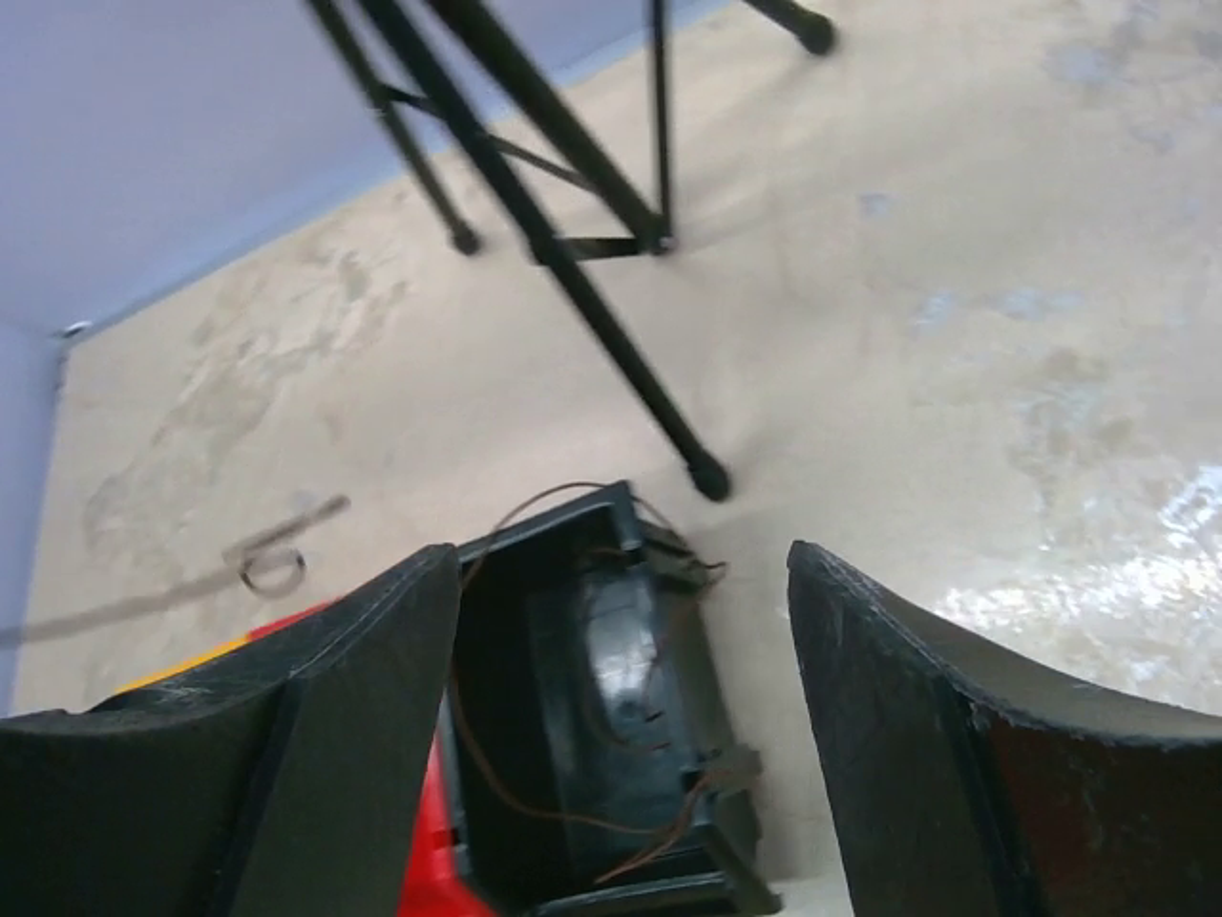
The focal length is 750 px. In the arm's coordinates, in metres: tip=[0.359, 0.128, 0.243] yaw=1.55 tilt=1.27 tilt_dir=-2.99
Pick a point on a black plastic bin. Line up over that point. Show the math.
Black plastic bin: at (579, 591)
Going straight down, the gripper lands at: (867, 661)
Error right in the picture ~ -0.146 m
Error up in the picture ~ 0.043 m
Picture right, in the arm's axes = (cos(yaw), sin(yaw)) = (cos(1.55), sin(1.55)) = (0.021, 1.000)
Picture up, in the arm's axes = (-sin(yaw), cos(yaw)) = (-1.000, 0.021)
Move = error right * picture right + error up * picture up = -0.146 * (0.021, 1.000) + 0.043 * (-1.000, 0.021) = (-0.046, -0.145) m
New position = tip + move = (0.359, 0.128) + (-0.046, -0.145) = (0.313, -0.017) m
Length of the move = sqrt((-0.046)**2 + (-0.145)**2) = 0.152 m
Already lined up (within 0.02 m)? 0.152 >= 0.02, so no
